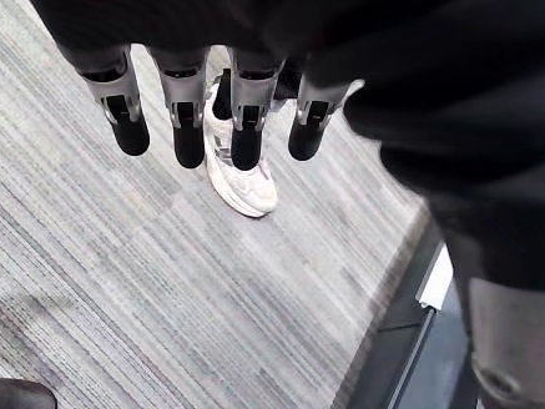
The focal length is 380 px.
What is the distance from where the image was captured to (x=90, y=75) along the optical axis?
0.12m

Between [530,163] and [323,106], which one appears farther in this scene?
[323,106]

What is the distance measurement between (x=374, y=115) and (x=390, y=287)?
84.9 cm

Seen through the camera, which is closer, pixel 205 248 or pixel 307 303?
pixel 205 248

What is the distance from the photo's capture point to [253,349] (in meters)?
0.61

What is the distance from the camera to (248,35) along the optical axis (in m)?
0.09

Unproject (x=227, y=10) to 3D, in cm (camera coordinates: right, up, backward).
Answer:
(-0.9, 3.6, -7.6)

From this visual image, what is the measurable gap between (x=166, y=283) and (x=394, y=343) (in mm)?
420

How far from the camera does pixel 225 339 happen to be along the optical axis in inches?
23.09

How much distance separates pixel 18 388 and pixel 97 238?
229mm

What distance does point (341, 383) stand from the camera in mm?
671

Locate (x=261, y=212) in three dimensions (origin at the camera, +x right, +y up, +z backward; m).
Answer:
(-0.021, -0.016, -0.724)

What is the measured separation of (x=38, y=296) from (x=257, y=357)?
34.4cm

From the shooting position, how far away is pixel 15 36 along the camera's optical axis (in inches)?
24.09

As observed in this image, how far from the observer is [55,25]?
3.20 inches

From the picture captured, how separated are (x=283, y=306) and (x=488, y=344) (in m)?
0.60

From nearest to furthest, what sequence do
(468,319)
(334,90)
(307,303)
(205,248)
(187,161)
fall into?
(468,319)
(334,90)
(187,161)
(205,248)
(307,303)

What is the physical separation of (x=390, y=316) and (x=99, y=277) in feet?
1.87

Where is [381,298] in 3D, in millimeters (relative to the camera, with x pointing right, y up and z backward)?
(232, -203, -825)

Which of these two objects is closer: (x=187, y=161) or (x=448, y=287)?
(x=187, y=161)

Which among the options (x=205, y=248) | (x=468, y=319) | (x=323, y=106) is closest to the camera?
(x=468, y=319)

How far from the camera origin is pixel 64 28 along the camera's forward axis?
0.266 ft

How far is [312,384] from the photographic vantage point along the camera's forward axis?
0.64 m
